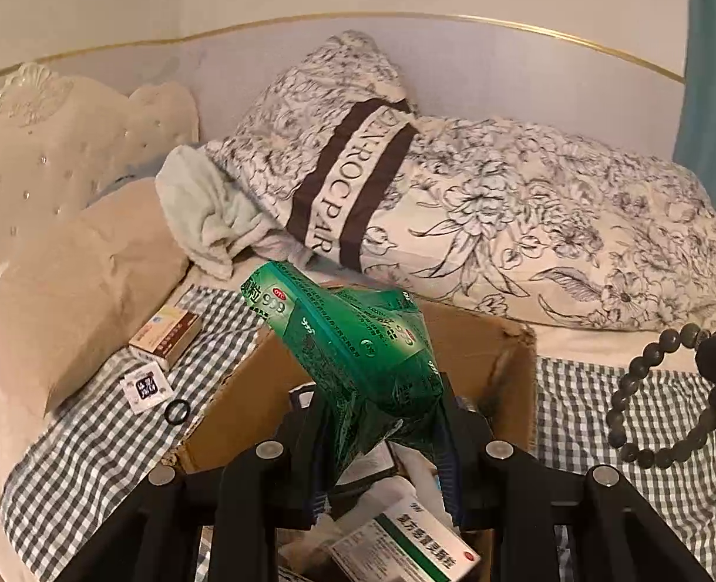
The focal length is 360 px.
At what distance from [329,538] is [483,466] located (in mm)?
198

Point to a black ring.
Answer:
(177, 411)

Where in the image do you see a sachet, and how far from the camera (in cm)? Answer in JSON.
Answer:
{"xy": [372, 343], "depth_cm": 9.4}

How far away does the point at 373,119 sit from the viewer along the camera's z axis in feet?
1.91

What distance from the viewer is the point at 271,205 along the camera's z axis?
22.87 inches

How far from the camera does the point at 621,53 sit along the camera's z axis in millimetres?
761

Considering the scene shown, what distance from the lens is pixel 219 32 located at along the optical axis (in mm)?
1191

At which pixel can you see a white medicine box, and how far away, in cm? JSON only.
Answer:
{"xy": [408, 558], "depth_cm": 19.1}

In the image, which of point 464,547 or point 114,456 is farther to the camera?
point 114,456

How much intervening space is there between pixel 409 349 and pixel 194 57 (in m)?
1.79

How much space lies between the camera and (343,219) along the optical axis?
1.786 ft

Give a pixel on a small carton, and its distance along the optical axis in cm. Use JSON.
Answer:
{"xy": [167, 335], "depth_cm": 47.5}

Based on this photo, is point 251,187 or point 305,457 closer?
point 305,457

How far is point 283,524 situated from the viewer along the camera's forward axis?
66 millimetres

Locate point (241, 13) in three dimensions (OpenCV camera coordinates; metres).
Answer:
(-0.509, -1.147, 1.124)

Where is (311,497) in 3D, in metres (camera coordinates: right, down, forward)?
(-0.011, 0.044, 0.068)

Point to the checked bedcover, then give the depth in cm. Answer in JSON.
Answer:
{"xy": [661, 447], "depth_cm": 32.2}

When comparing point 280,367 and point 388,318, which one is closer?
point 388,318

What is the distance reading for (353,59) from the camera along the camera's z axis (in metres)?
0.79

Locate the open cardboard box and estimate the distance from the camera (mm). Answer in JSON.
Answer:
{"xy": [490, 359], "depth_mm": 347}

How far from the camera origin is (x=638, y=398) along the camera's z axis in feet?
1.30

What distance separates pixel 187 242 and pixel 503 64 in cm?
108.0

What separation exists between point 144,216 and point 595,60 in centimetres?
135.2
